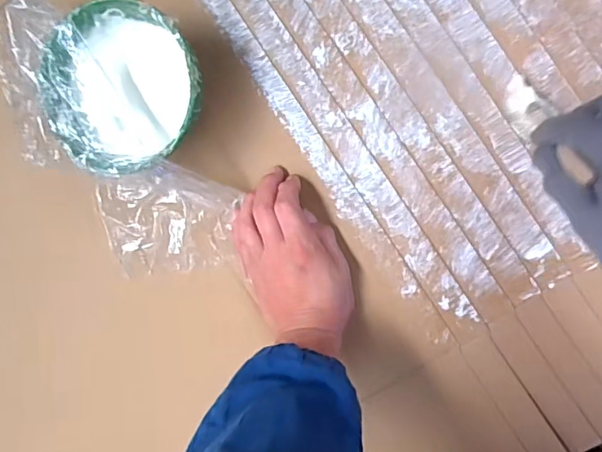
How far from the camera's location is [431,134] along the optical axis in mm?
419

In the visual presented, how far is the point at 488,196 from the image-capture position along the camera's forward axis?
0.416 metres

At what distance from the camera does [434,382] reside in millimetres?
440

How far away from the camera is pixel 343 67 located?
42.5cm

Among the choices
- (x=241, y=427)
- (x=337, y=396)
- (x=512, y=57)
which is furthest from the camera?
(x=512, y=57)

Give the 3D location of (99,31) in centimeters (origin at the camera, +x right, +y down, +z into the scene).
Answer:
(-16.6, -16.0, 40.9)

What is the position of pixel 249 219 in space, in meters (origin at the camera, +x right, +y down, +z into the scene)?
(-0.043, -0.005, 0.419)

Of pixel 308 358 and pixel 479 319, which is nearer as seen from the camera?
pixel 308 358

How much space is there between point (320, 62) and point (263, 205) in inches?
5.23

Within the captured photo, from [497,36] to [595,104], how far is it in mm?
137

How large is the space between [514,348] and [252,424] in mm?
241

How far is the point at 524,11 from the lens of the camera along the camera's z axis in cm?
40.5

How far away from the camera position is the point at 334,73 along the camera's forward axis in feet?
1.399

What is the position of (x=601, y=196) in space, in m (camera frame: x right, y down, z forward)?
(0.169, -0.017, 0.282)

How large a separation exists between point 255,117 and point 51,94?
17.0 centimetres

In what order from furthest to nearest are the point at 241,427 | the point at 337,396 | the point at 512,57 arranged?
the point at 512,57
the point at 337,396
the point at 241,427

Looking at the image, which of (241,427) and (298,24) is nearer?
(241,427)

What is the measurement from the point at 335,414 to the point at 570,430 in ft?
0.759

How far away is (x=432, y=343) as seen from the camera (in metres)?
0.433

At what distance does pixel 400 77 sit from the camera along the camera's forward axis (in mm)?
419

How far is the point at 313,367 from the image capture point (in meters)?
0.354

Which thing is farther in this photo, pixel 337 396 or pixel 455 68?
pixel 455 68

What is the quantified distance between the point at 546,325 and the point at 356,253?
0.170 meters
